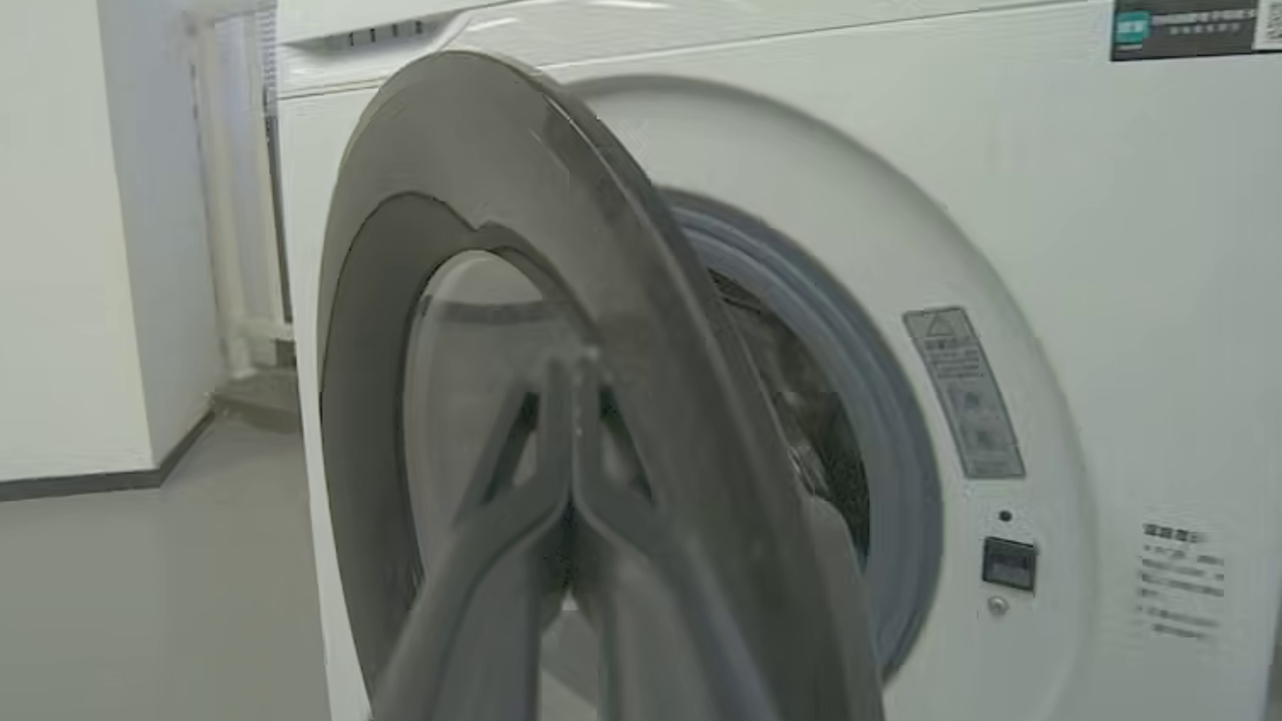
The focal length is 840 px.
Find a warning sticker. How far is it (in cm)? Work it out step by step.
Location: (940, 329)
Edges: (933, 309), (1001, 478)
Size in pixels = √((1001 - 933)² + (478 - 309)²) = 182 px
Real size ≈ 7.4 cm
Distance from the camera = focal length × real size / size in pixels = 840 × 7.4 / 182 = 34.2 cm
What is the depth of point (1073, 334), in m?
0.308
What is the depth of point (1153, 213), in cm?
28.9
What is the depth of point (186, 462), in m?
1.679
